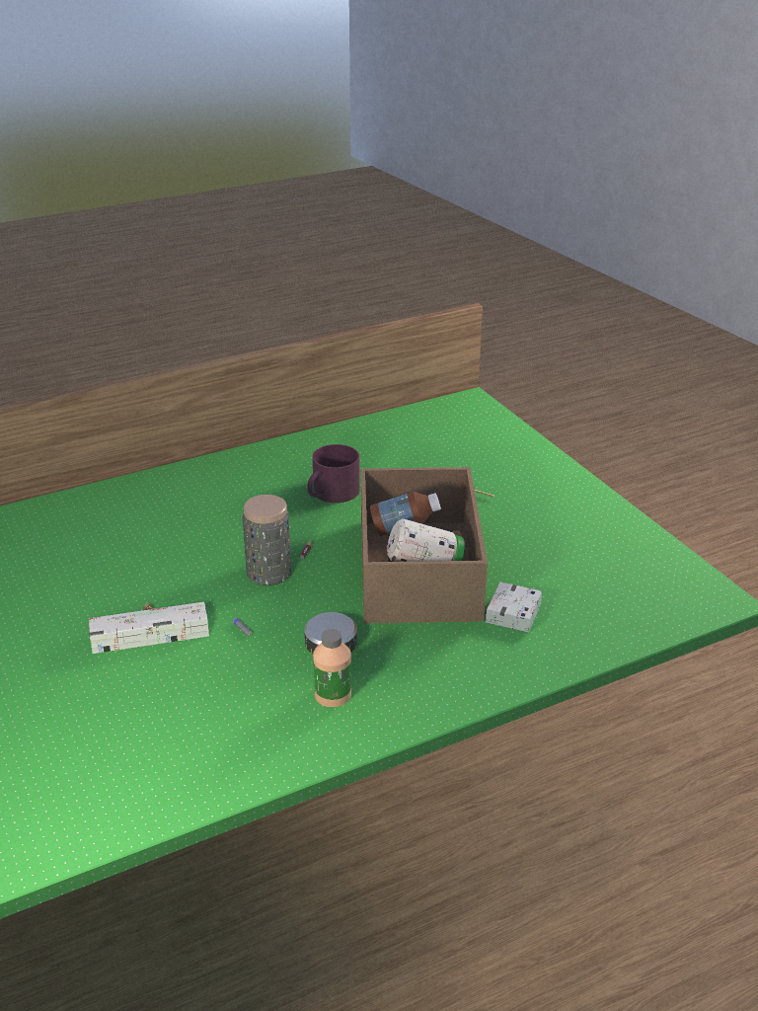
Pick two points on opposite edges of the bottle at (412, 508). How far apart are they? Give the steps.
Actual span ≈ 11.7 cm
Opposite edges: (373, 521), (438, 500)
Apparent span = sqrt((438 - 373)^2 + (521 - 500)^2) = 68 px
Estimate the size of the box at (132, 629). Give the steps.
Actual span ≈ 18.4 cm
Opposite edges: (90, 636), (206, 618)
Apparent span = sqrt((206 - 90)^2 + (636 - 618)^2) = 117 px
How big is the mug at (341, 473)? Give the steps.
Actual span ≈ 8.8 cm
Opposite edges: (313, 473), (358, 473)
Apparent span = 358 - 313 = 45 px
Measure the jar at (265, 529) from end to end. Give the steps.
Actual span ≈ 15.7 cm
Opposite edges: (264, 494), (269, 584)
Apparent span = sqrt((269 - 264)^2 + (584 - 494)^2) = 90 px
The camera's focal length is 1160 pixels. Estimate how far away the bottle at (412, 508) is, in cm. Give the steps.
Depth = focal length * actual span / apparent span = 1160 * 11.7 / 68 = 199.6 cm
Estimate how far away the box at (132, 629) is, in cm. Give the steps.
Depth = focal length * actual span / apparent span = 1160 * 18.4 / 117 = 182.4 cm
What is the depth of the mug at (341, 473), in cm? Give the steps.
Depth = focal length * actual span / apparent span = 1160 * 8.8 / 45 = 226.8 cm
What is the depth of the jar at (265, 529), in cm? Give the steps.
Depth = focal length * actual span / apparent span = 1160 * 15.7 / 90 = 202.4 cm
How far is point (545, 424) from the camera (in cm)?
416.1
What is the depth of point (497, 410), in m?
2.557
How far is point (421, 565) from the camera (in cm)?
186.7
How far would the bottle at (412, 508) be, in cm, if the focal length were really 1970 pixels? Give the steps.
Depth = focal length * actual span / apparent span = 1970 * 11.7 / 68 = 339.0 cm
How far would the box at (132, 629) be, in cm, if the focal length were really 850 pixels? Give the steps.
Depth = focal length * actual span / apparent span = 850 * 18.4 / 117 = 133.7 cm
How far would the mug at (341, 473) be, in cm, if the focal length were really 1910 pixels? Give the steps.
Depth = focal length * actual span / apparent span = 1910 * 8.8 / 45 = 373.5 cm
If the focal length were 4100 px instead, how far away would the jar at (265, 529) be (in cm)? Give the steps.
Depth = focal length * actual span / apparent span = 4100 * 15.7 / 90 = 715.2 cm
